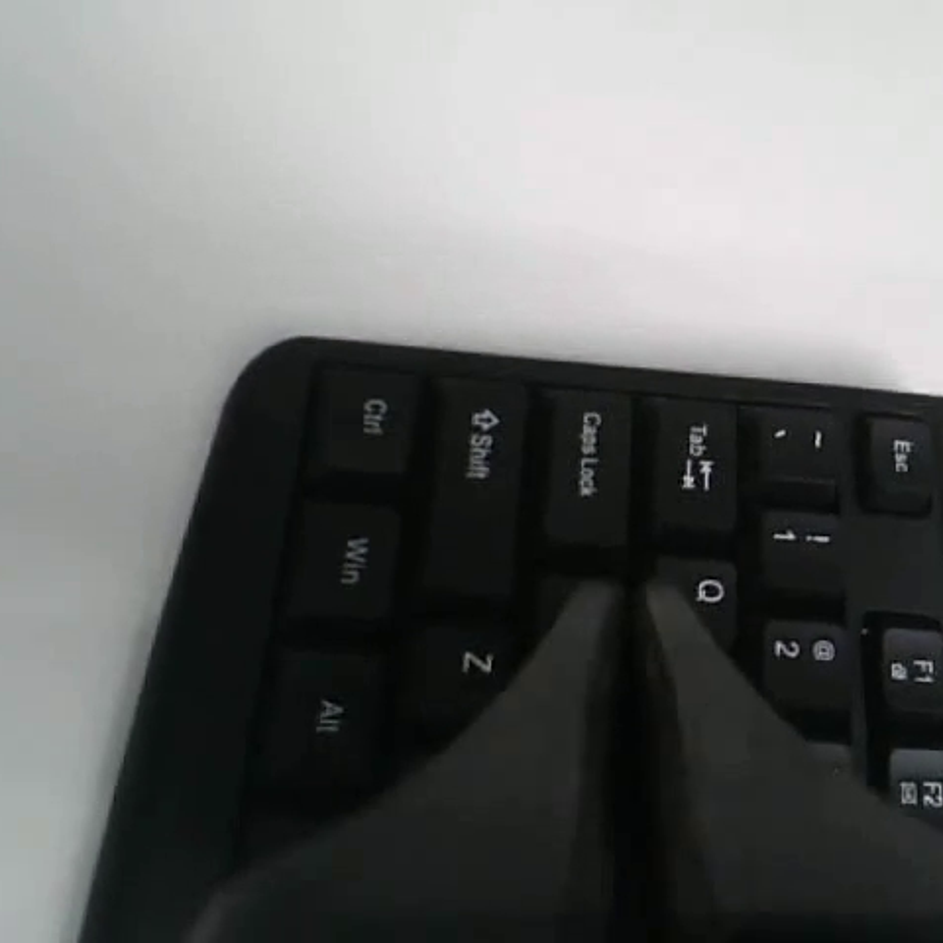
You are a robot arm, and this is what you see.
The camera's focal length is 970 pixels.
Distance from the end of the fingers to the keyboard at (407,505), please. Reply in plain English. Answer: Around 0.060 m to the keyboard.
